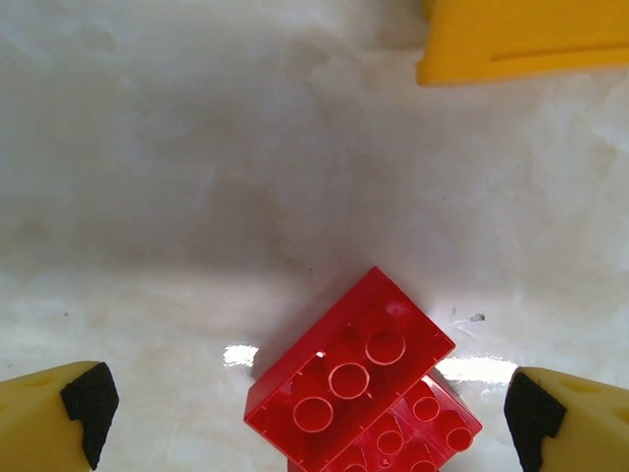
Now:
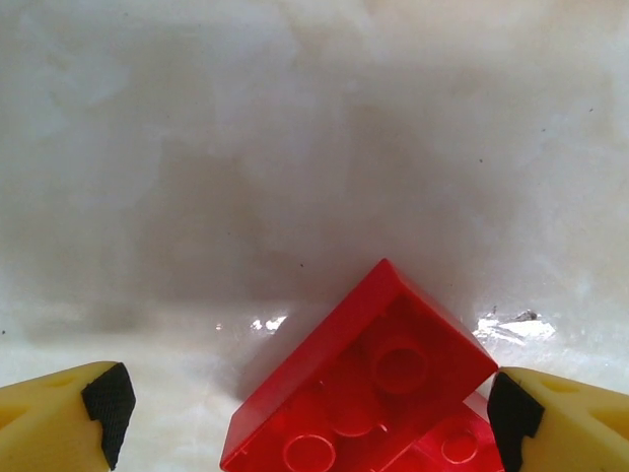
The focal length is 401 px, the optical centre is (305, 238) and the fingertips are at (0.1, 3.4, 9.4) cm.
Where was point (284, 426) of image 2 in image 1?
[295, 390]
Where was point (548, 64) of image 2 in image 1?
[489, 135]
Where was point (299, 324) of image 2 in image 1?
[305, 317]
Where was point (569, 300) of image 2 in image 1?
[509, 306]
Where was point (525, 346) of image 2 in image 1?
[477, 341]
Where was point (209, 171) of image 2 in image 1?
[246, 194]
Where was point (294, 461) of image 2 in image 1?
[301, 419]
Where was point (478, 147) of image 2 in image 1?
[442, 189]
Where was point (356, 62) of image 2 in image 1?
[358, 126]
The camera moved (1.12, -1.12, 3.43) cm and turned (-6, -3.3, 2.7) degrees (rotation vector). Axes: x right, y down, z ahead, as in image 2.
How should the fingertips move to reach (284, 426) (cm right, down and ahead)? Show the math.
Same point in image 1: (295, 390)
Lens distortion: small
Corrected for the turn = (295, 390) rotated by (6, 3.3, -2.7) degrees = (324, 343)
Shift in y = 343 − 426 = -83 px
Pixels from centre = 343 − 238 = 105 px
Depth = (focal length × move down − pixels from centre × move ahead) / shift = (401 × (-1.12) − 105 × 3.43) / (-83) = (-449.12 − 360.15) / (-83) = -809.27 / (-83) = 9.8 cm
Right of the camera = (x − centre x) × depth / focal length = (284 − 305) × 9.8 / 401 = -0.5 cm
Down from the camera = (y − centre y) × depth / focal length = (426 − 238) × 9.8 / 401 = 4.6 cm
Offset = (right, down, depth) − fingertips = (-0.5, 4.6, 9.8) − (0.1, 3.4, 9.4) = (-0.6, 1.2, 0.4) cm
Is that point where the fingertips would close? maybe
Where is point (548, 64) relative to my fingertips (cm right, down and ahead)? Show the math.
Same point in image 1: (489, 135)
Lens distortion: small
Corrected for the turn = (489, 135) rotated by (6, 3.3, -2.7) degrees = (518, 75)
Shift in x = 518 − 548 = -30 px
Pixels from centre = 518 − 305 = 213 px
Depth = (focal length × move right − pixels from centre × move ahead) / shift = (401 × 1.12 − 213 × 3.43) / (-30) = (449.12 − 730.59) / (-30) = -281.47 / (-30) = 9.4 cm
Right of the camera ≈ 5.8 cm
Down from the camera ≈ -4.2 cm
Offset = (right, down, depth) − fingertips = (5.8, -4.2, 9.4) − (0.1, 3.4, 9.4) = (5.7, -7.6, 0.0) cm
Is that point where the fingertips would close? no
